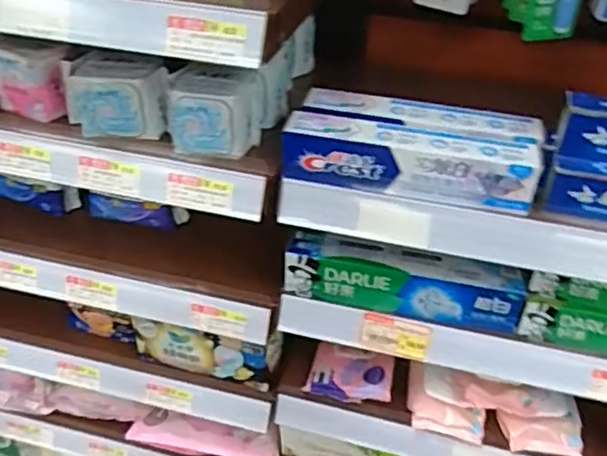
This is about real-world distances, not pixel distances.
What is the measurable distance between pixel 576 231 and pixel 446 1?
0.786ft

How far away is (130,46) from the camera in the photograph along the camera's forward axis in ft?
1.593

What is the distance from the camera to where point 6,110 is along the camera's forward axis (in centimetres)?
63.1

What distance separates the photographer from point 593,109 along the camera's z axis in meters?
0.504

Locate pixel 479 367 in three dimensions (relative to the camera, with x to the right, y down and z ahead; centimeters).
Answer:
(18.1, 14.4, 64.1)

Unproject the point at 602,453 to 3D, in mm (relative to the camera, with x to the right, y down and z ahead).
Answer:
(332, 250, 690)

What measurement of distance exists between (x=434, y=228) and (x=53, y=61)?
0.391 metres

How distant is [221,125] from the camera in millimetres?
562

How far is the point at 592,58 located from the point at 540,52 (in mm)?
57

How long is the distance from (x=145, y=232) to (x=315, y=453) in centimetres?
38.5

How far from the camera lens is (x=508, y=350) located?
62.7cm

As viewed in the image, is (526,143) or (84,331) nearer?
(526,143)

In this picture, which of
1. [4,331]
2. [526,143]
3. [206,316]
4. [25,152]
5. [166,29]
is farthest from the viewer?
[4,331]

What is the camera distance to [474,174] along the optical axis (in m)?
0.519

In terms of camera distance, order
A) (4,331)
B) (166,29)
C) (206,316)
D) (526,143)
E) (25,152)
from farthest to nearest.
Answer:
(4,331), (206,316), (25,152), (526,143), (166,29)

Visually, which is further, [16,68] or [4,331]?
[4,331]

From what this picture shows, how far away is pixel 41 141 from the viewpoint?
23.62 inches

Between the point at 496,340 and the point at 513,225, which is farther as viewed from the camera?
the point at 496,340

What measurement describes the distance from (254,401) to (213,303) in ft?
0.584

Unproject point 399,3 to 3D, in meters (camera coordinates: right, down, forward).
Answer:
(0.103, -0.240, 0.665)

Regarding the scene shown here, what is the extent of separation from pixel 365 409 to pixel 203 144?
0.385 meters

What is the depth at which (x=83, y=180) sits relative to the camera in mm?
599

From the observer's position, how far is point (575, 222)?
1.720 ft
